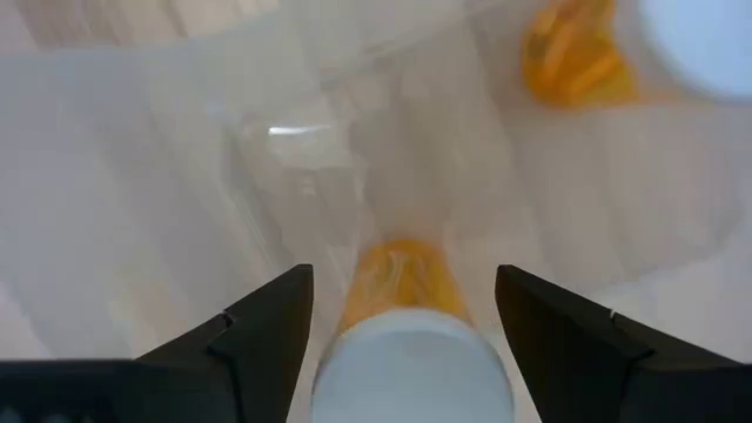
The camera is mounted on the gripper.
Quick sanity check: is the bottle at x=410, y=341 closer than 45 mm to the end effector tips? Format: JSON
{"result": true}

